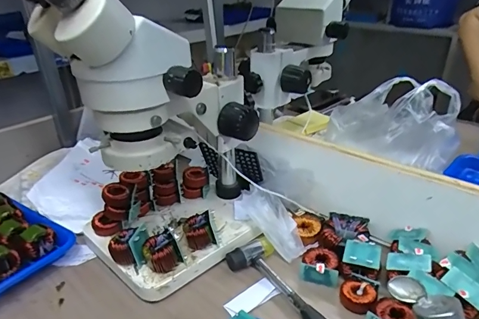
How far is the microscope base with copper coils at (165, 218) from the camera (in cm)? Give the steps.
Endpoints: (117, 277), (232, 200)
Physical span: about 20.8 cm
Apparent span = sqrt((232 - 117)^2 + (277 - 200)^2) = 138 px
Focal length: about 380 px
Depth = focal length * physical span / apparent span = 380 * 20.8 / 138 = 57.3 cm
